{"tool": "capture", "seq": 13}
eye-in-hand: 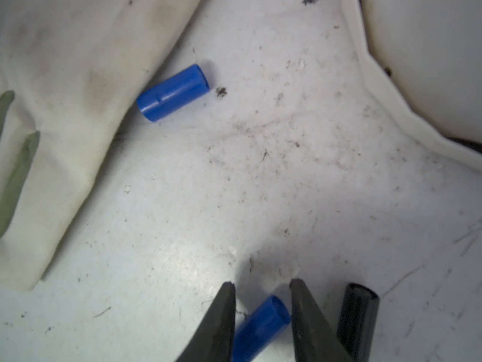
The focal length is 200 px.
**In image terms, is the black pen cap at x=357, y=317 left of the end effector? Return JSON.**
{"estimate": false}

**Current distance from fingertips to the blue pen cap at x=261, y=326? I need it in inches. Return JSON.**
{"estimate_in": 0.5}

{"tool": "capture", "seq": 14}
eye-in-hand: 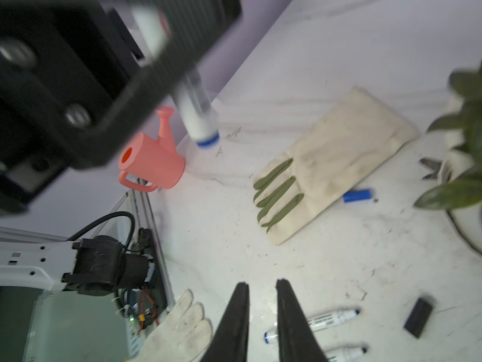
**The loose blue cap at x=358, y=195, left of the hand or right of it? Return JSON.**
{"estimate": "right"}

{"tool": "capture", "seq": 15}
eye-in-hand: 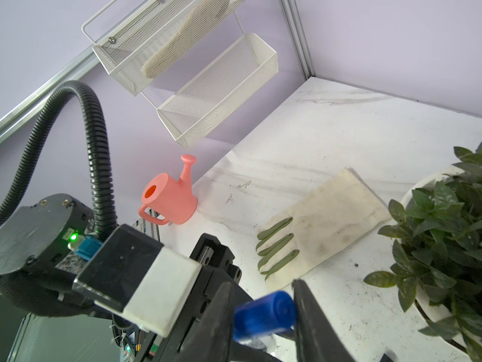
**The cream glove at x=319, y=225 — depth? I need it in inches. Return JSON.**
{"estimate_in": 15.1}

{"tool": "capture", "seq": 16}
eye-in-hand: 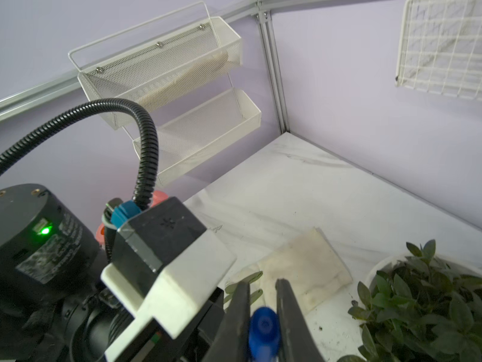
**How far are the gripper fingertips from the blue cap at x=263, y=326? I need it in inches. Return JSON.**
{"estimate_in": 0.9}

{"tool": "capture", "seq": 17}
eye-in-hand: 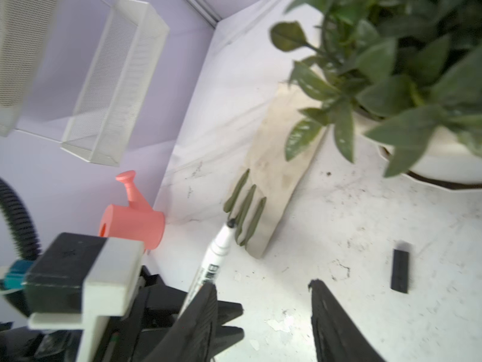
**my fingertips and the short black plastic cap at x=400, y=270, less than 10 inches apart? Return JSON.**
{"estimate": true}

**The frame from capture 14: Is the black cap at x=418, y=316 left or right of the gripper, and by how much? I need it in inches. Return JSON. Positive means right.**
{"right_in": 6.1}

